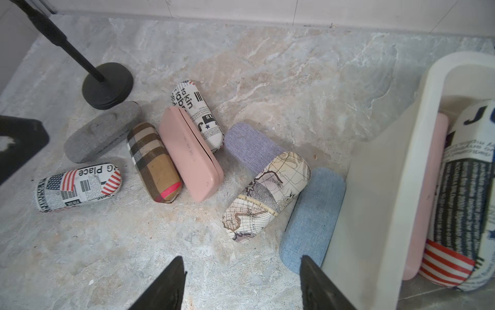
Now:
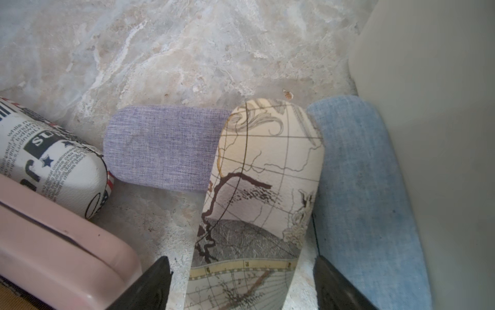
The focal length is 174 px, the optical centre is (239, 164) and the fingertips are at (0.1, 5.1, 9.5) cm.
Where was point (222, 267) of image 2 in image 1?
[251, 199]
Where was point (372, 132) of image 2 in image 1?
[335, 193]
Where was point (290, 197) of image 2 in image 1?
[286, 190]
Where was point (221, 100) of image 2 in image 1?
[282, 140]
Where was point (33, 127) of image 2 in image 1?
[207, 110]
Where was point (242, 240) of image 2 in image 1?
[263, 194]
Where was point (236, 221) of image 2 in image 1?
[265, 187]
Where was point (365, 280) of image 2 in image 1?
[298, 240]
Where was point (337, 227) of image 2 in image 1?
[299, 217]
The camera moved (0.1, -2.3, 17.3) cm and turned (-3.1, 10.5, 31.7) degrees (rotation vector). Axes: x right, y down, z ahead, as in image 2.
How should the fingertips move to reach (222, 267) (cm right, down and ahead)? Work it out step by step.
Match in image 1: (251, 199)
Lens distortion: small
Without the rotation = (251, 199) rotated by (3.1, -10.5, -31.7) degrees = (235, 187)
Shift in y = 187 - 267 = -80 px
Pixels from centre = 187 - 164 = 23 px
Depth = (focal length * move down - pixels from centre * move ahead) / shift = (174 * (-2.3) - 23 * 17.3) / (-80) = (-400.2 - 397.9) / (-80) = -798.1 / (-80) = 10.0 cm
Right of the camera ≈ -1.0 cm
Down from the camera ≈ 5.5 cm
From the fingertips = (right, down, depth) - fingertips = (-1.0, 5.5, 10.0) - (0.1, 5.1, 9.5) = (-1.1, 0.4, 0.5) cm
Between the fingers? yes
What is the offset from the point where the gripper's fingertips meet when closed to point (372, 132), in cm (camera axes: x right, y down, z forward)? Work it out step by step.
Match in image 1: (335, 193)
Lens distortion: small
Without the rotation = (335, 193) rotated by (3.1, -10.5, -31.7) degrees = (297, 140)
Shift in x = 297 - 372 = -75 px
Pixels from centre = 297 - 239 = 58 px
Depth = (focal length * move right - pixels from centre * move ahead) / shift = (174 * 0.1 - 58 * 17.3) / (-75) = (17.4 - 1003.4) / (-75) = -986 / (-75) = 13.1 cm
Right of the camera = (x - centre x) * depth / focal length = (372 - 239) * 13.1 / 174 = 10.0 cm
Down from the camera = (y - centre y) * depth / focal length = (132 - 164) * 13.1 / 174 = -2.4 cm
From the fingertips = (right, down, depth) - fingertips = (10.0, -2.4, 13.1) - (0.1, 5.1, 9.5) = (9.9, -7.5, 3.6) cm
Between the fingers? no
